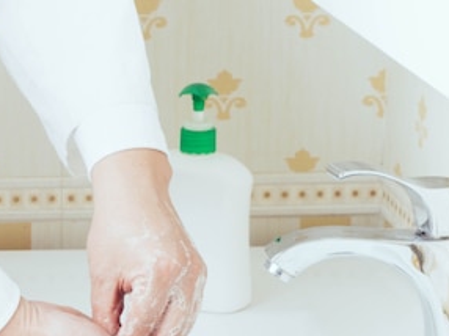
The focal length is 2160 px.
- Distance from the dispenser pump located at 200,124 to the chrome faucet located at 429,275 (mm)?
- Just about 329 millimeters.
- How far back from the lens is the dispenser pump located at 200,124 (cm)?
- Approximately 178.3 centimeters.
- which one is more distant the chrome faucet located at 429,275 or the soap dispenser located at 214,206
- The soap dispenser is further away.
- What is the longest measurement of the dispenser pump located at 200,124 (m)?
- Somewhere around 0.058 meters.
